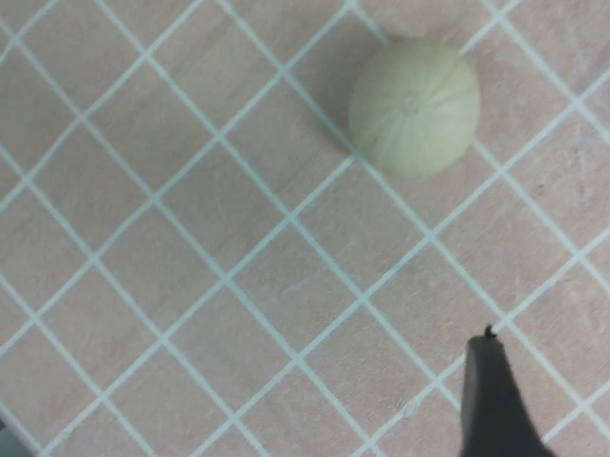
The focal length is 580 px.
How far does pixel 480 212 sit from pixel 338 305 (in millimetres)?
75

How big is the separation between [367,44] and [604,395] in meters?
0.18

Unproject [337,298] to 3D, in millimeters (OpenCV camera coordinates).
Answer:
(14, 32, 260)

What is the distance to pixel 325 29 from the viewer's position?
0.26 meters

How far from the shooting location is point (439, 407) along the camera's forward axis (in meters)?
0.25

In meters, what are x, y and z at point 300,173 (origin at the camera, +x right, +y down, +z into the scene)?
(-0.002, -0.025, 0.261)

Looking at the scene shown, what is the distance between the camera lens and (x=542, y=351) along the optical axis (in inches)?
9.71

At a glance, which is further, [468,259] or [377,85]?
[468,259]

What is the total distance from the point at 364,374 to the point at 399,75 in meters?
0.13

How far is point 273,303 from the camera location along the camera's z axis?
26.5 centimetres

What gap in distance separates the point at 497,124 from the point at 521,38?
3.7cm

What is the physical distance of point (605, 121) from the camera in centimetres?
23.9

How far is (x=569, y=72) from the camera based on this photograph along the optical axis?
241mm

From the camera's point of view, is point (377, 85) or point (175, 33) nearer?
point (377, 85)

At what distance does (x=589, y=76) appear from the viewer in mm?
240

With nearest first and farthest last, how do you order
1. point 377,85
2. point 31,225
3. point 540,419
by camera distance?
point 377,85 < point 540,419 < point 31,225

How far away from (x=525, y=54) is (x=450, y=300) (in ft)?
0.36

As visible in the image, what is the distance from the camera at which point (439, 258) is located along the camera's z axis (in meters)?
0.25

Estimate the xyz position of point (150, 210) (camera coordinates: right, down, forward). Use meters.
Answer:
(-0.071, -0.008, 0.273)

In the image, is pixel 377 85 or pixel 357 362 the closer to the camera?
pixel 377 85

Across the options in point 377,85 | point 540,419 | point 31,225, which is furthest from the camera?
point 31,225

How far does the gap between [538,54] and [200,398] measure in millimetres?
212

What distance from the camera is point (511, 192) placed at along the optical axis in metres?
0.25
